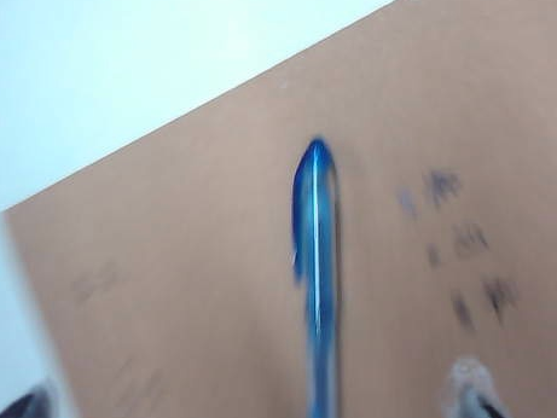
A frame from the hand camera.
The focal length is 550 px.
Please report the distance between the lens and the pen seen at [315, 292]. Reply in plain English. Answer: The pen seen at [315, 292] sits 19.9 centimetres from the camera.
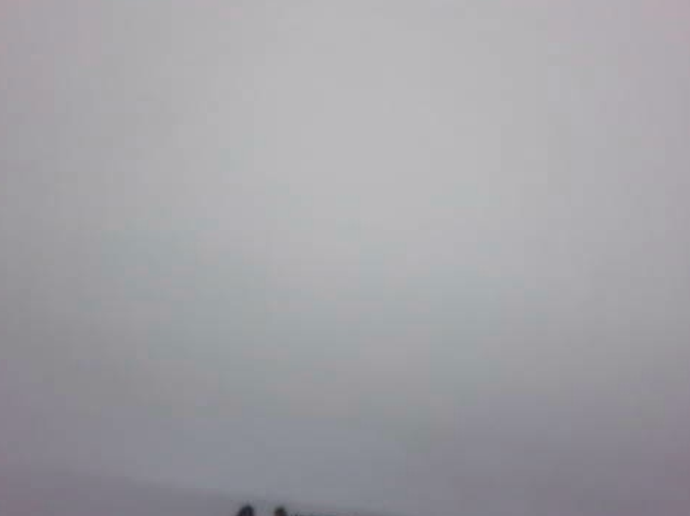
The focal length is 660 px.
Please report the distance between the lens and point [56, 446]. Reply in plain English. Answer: Point [56, 446] sits 89.4 centimetres from the camera.
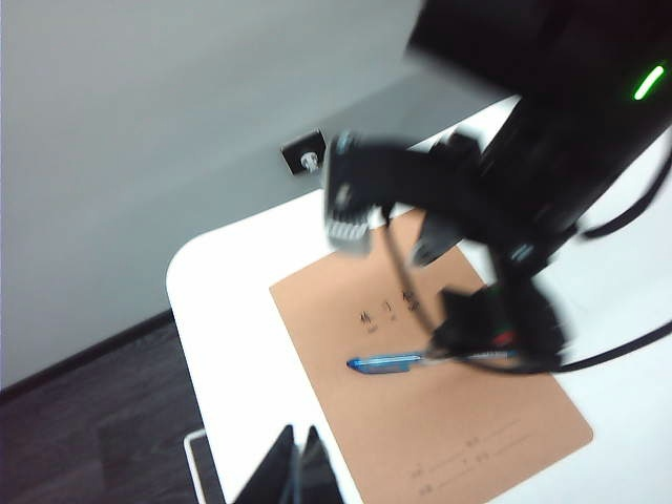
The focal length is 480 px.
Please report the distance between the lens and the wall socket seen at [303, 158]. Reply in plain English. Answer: The wall socket seen at [303, 158] sits 95.5 centimetres from the camera.
